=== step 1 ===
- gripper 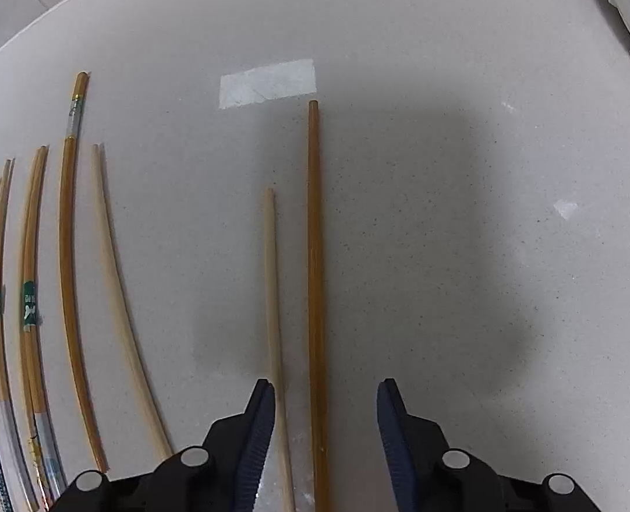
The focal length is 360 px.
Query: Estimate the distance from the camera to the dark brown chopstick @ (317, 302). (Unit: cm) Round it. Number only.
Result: 14
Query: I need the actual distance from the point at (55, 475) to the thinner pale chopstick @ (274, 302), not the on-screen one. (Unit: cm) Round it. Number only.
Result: 17
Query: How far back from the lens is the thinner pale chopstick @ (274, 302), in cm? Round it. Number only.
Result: 14
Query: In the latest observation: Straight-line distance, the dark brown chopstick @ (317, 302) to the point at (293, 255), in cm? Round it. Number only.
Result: 2
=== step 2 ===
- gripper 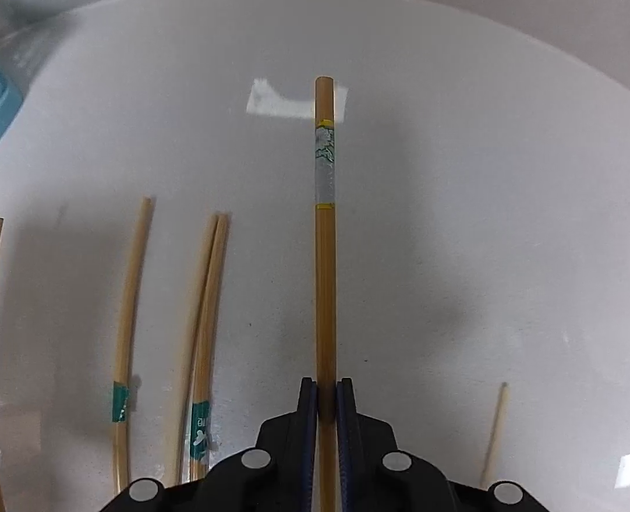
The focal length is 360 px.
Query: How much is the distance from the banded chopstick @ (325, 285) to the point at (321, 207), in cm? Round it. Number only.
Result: 3
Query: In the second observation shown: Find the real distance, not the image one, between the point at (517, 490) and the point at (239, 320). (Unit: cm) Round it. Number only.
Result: 14
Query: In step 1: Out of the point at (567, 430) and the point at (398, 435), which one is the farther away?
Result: point at (567, 430)
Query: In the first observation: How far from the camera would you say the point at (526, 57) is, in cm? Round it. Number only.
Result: 15
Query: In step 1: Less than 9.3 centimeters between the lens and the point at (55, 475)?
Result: No
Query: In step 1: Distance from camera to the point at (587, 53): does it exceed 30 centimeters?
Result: No
